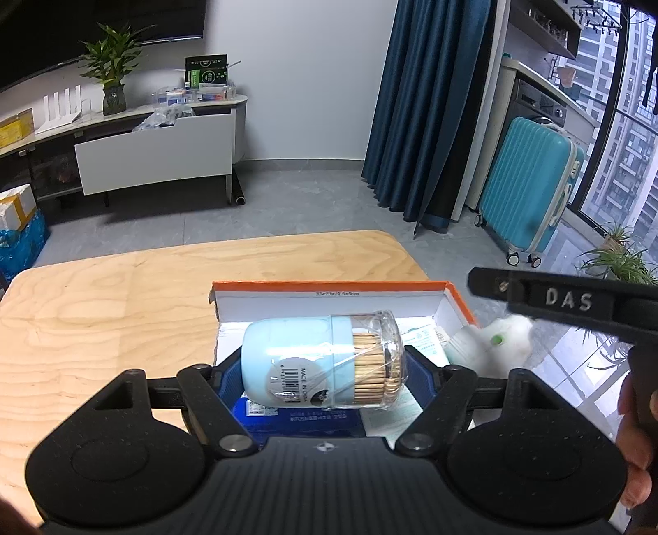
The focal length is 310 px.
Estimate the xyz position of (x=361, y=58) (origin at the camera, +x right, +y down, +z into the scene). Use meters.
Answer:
(0.166, -1.115, 1.236)

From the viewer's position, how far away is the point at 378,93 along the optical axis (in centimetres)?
138.6

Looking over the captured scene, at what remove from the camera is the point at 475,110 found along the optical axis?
969 mm

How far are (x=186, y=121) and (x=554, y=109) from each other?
1893 mm

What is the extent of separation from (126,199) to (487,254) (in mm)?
1650

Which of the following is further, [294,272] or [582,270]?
[582,270]

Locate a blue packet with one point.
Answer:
(304, 420)

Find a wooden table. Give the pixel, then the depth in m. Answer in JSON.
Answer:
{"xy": [103, 313], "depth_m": 0.243}

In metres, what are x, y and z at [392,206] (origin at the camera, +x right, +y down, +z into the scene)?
(0.294, -0.343, 1.356)

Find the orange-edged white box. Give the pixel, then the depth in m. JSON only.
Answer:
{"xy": [329, 294], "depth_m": 0.228}

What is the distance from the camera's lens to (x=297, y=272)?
0.332 m

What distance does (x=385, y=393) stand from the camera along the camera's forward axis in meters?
0.125

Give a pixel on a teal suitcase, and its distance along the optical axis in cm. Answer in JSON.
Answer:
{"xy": [531, 185], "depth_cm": 101.2}

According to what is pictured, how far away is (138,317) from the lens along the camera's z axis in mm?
249

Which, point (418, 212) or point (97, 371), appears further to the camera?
point (418, 212)

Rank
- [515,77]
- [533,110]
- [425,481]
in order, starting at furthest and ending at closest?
[533,110] → [515,77] → [425,481]

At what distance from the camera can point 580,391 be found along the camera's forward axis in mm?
684

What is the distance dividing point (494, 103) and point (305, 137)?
100.4cm

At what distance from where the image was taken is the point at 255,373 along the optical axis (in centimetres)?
12.5

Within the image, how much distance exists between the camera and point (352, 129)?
1509mm

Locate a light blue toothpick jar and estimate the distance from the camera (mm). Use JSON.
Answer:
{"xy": [323, 364], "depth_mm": 125}

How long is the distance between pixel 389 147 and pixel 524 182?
614 mm
